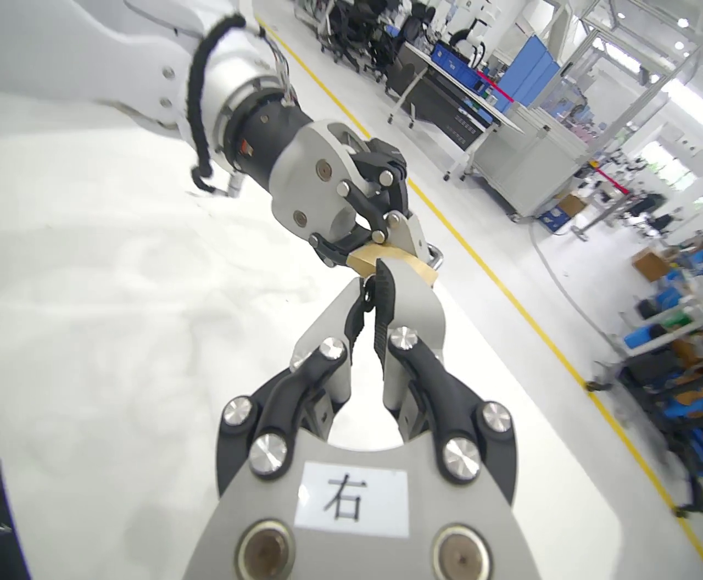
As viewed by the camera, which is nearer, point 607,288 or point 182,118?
point 182,118

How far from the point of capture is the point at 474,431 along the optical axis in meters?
0.07

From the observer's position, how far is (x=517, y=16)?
13.587 feet

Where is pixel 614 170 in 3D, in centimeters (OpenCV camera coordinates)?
(401.0, -168.7, 377.9)

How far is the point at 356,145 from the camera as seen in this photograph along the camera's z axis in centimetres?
16.8

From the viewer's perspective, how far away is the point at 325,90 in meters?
3.12

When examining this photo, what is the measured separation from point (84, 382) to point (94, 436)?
0.174 ft

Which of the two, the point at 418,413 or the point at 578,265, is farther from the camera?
the point at 578,265

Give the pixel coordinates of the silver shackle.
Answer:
[439, 256]

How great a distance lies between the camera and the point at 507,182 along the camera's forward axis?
114.70 inches

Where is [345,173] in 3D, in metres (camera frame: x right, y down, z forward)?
(-0.003, -0.060, 0.148)

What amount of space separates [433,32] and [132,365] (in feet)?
16.70

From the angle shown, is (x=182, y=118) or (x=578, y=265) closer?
(x=182, y=118)

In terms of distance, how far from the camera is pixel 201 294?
33.5 centimetres

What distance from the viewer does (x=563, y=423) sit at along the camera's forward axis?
1.45 metres

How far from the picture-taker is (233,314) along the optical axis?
336 mm

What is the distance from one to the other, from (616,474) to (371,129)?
346.1cm

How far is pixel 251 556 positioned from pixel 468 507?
0.04m
